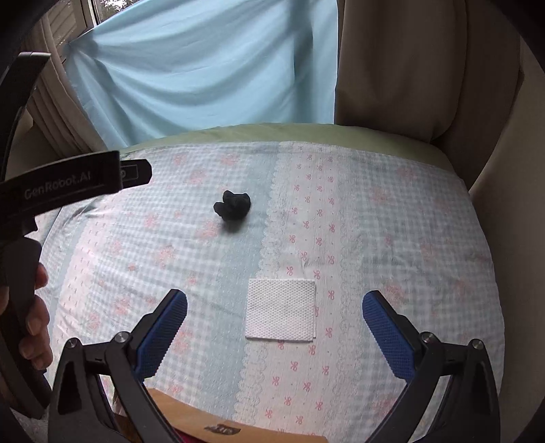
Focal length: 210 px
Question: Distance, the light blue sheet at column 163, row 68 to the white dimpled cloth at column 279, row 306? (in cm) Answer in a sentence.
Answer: The vector from the light blue sheet at column 163, row 68 to the white dimpled cloth at column 279, row 306 has a length of 89.2 centimeters.

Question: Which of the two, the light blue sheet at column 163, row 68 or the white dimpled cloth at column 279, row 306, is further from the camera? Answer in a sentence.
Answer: Ranking the light blue sheet at column 163, row 68 and the white dimpled cloth at column 279, row 306 by depth, the farther comes out as the light blue sheet.

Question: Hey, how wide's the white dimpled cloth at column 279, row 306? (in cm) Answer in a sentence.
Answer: For the white dimpled cloth at column 279, row 306, the width is 10.1 centimeters.

